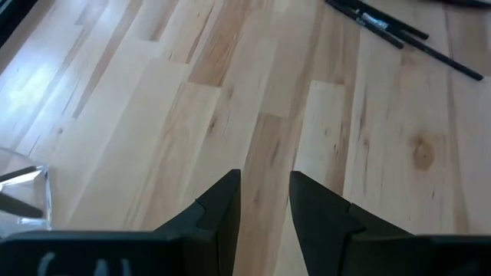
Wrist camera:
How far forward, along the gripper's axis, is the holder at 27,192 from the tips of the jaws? The holder at 27,192: 91 mm.
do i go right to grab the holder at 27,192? No.
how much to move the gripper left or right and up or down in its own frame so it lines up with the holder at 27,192 Go 205 mm left and 62 mm down.
